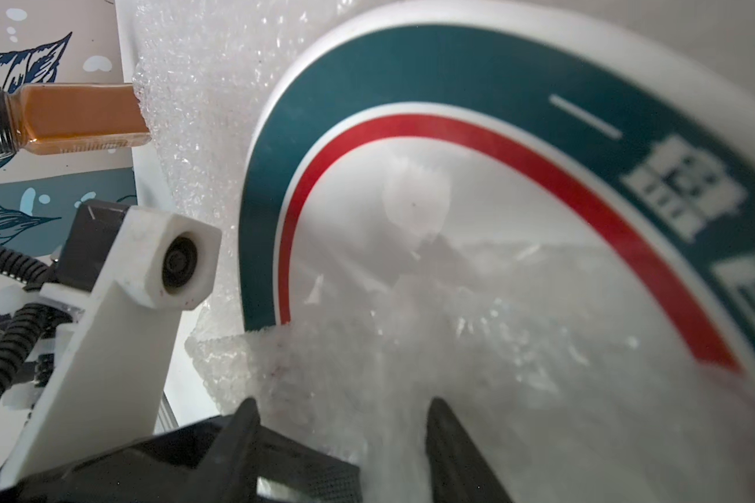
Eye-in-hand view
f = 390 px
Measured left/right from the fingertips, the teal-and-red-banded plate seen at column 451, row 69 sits 2.2 centimeters to the right.
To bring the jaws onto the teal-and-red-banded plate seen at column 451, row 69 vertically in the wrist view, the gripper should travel 7.4 centimeters up.
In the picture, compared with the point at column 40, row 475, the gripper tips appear higher.
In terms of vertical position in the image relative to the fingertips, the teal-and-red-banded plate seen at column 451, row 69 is further up.
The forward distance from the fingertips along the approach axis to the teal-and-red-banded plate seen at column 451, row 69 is 1.9 centimeters.
